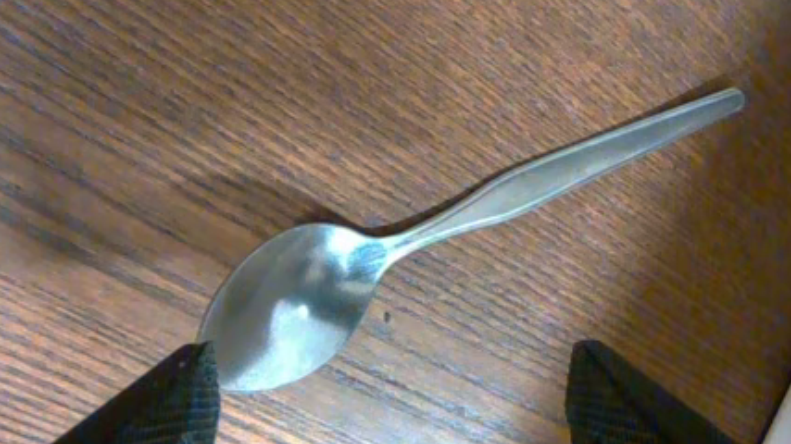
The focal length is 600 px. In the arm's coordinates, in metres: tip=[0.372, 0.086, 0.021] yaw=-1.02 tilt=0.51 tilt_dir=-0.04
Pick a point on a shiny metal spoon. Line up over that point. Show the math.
Shiny metal spoon: at (289, 306)
Spot straight below the gripper: (345, 316)
Error right in the picture ~ -0.012 m
Error up in the picture ~ 0.004 m
Picture right, in the arm's axes = (cos(yaw), sin(yaw)) = (cos(-1.02), sin(-1.02)) = (0.523, -0.852)
Picture up, in the arm's axes = (-sin(yaw), cos(yaw)) = (0.852, 0.523)
Move = error right * picture right + error up * picture up = -0.012 * (0.523, -0.852) + 0.004 * (0.852, 0.523) = (-0.003, 0.012) m
Goal = tip + move = (0.372, 0.086) + (-0.003, 0.012) = (0.369, 0.098) m
Distance to move = sqrt((-0.003)**2 + 0.012**2) = 0.012 m
Already lined up (within 0.02 m)? 0.012 < 0.02, so yes
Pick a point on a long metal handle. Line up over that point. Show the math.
Long metal handle: at (536, 182)
Spot straight below the gripper: (345, 316)
Error right in the picture ~ 0.044 m
Error up in the picture ~ 0.028 m
Picture right, in the arm's axes = (cos(yaw), sin(yaw)) = (cos(-1.02), sin(-1.02)) = (0.523, -0.852)
Picture up, in the arm's axes = (-sin(yaw), cos(yaw)) = (0.852, 0.523)
Move = error right * picture right + error up * picture up = 0.044 * (0.523, -0.852) + 0.028 * (0.852, 0.523) = (0.047, -0.023) m
Goal = tip + move = (0.372, 0.086) + (0.047, -0.023) = (0.419, 0.063) m
Distance to move = sqrt(0.047**2 + (-0.023)**2) = 0.052 m
Already lined up (within 0.02 m)? 0.052 >= 0.02, so no
